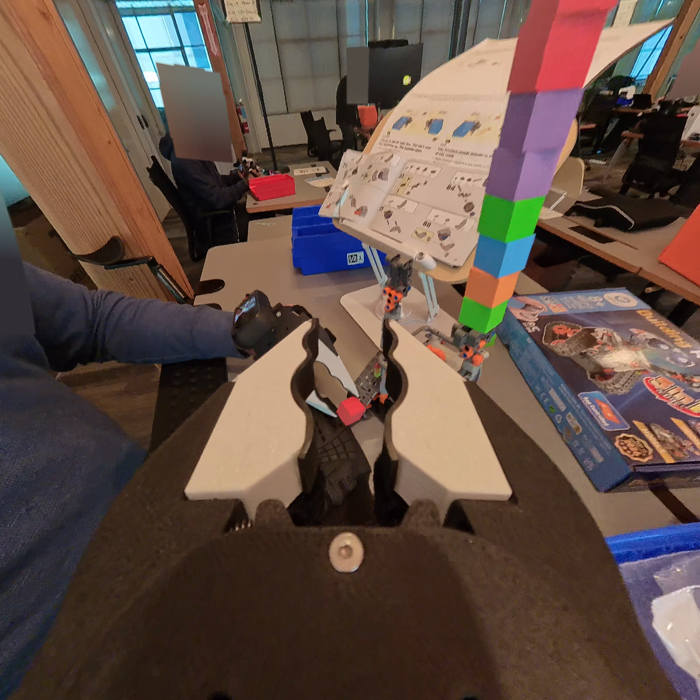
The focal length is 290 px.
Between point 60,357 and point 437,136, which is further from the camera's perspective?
point 437,136

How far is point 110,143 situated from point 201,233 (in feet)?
5.409

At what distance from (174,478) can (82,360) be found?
47.6cm

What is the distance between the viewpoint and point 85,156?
63.3cm

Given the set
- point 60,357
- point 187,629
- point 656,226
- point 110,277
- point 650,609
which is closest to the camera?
point 187,629

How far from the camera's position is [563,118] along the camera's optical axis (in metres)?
0.152

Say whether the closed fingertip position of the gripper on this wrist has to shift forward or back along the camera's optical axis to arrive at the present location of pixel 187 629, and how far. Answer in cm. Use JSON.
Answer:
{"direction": "back", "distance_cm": 11.1}

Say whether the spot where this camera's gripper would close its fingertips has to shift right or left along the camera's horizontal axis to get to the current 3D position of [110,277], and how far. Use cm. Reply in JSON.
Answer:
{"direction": "left", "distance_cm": 65.8}

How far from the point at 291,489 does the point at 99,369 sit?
269.1 centimetres

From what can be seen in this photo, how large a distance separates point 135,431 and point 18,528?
5.942 ft

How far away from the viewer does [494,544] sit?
0.178ft

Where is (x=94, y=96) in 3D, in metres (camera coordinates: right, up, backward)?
(-0.580, 0.576, -0.667)

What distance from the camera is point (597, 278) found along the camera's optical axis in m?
2.544

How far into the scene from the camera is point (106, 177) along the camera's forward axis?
675 millimetres

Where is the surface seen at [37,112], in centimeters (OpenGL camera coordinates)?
(-61.2, 46.5, -57.5)

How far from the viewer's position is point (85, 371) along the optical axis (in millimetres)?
2086

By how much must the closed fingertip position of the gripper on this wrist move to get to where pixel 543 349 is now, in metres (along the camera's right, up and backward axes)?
(0.279, -0.014, -0.271)

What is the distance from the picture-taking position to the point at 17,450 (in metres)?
0.228

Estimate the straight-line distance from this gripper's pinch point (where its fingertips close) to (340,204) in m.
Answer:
0.462

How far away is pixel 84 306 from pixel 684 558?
662mm

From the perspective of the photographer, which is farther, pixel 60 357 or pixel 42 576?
pixel 60 357

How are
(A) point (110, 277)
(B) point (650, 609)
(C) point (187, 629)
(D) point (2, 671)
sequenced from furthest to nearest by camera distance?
(A) point (110, 277) → (B) point (650, 609) → (D) point (2, 671) → (C) point (187, 629)

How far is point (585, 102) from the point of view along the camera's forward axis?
15.956 feet

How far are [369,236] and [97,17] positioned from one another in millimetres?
5651

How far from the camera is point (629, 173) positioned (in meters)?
3.338

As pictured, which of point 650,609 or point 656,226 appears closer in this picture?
point 650,609

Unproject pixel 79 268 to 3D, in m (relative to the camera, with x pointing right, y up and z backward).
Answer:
(-2.305, 0.695, -2.504)
